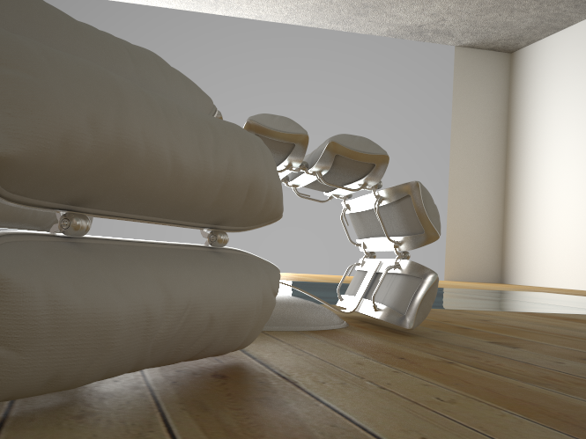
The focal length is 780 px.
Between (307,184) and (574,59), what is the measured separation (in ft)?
20.2

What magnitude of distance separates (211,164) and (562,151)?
701 cm

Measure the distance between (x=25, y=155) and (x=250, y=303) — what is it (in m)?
0.41

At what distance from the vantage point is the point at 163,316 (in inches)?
28.9

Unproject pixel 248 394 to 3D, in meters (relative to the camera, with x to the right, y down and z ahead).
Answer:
(-0.04, 0.17, 0.77)

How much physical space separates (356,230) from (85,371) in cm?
136

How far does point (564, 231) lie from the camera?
718 cm

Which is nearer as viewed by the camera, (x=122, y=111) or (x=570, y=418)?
(x=122, y=111)

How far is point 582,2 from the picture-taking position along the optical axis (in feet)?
21.8

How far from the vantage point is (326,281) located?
5124mm

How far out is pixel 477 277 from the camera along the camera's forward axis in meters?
8.14

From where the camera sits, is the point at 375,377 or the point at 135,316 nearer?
the point at 135,316

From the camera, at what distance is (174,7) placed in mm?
7380

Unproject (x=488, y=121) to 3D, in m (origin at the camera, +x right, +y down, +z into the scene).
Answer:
(2.06, -1.03, 8.23)

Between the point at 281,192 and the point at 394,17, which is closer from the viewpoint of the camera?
the point at 281,192

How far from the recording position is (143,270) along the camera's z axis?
724 mm

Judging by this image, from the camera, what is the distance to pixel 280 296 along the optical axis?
5.40 ft

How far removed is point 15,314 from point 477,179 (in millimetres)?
7926

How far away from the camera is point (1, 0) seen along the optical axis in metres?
0.70

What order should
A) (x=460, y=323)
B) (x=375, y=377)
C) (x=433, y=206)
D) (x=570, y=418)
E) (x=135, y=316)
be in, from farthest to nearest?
1. (x=460, y=323)
2. (x=433, y=206)
3. (x=375, y=377)
4. (x=570, y=418)
5. (x=135, y=316)

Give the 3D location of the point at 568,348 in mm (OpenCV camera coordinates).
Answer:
(503, 236, 1421)

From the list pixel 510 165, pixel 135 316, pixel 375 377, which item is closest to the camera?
pixel 135 316

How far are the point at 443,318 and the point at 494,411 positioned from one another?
1367 mm
